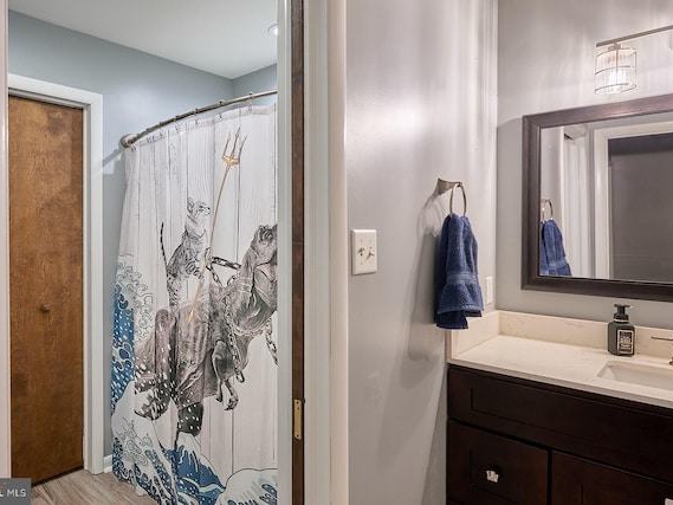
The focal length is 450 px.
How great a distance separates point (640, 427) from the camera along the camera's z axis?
1232 millimetres

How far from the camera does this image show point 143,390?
90.7 inches

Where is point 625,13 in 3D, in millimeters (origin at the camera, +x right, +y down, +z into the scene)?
(1053, -872, 1669)

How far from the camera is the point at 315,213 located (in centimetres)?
105

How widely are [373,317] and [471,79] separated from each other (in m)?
1.05

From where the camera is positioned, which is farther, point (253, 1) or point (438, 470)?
point (253, 1)

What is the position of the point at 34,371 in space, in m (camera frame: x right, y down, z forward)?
(-1.55, 0.61, 2.29)

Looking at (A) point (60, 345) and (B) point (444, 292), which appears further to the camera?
(A) point (60, 345)

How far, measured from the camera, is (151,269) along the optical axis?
229 cm

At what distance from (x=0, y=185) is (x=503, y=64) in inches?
74.8

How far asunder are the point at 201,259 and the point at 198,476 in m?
0.98

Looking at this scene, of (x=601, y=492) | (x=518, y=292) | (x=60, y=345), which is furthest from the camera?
(x=60, y=345)

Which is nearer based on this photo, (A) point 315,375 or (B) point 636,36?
(A) point 315,375

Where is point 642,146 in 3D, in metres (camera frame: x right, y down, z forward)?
(1.10, -0.38, 1.65)

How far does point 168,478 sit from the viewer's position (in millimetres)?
2168

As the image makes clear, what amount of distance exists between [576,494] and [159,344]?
5.99ft

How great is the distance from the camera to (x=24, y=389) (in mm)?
2248

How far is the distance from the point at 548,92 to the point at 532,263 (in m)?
0.69

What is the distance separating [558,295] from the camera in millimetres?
1842

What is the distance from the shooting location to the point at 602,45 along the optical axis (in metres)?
1.66

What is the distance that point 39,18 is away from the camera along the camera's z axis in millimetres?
2219

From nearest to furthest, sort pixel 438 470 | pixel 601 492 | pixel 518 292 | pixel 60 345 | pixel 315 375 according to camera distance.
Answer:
pixel 315 375 < pixel 601 492 < pixel 438 470 < pixel 518 292 < pixel 60 345

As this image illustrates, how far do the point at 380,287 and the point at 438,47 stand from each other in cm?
83
